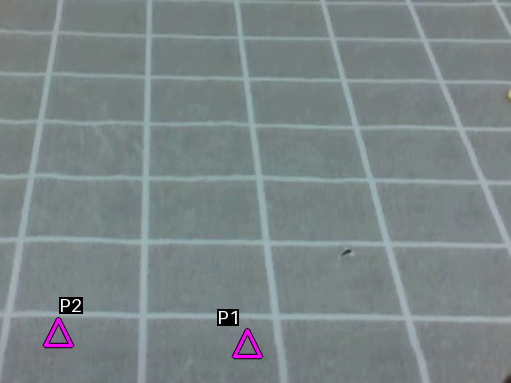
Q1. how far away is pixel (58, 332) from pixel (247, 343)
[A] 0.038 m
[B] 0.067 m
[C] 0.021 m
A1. [B] 0.067 m

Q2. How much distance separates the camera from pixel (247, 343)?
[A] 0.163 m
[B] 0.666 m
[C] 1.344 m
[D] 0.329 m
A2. [D] 0.329 m

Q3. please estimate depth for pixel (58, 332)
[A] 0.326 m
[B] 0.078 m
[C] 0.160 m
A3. [A] 0.326 m

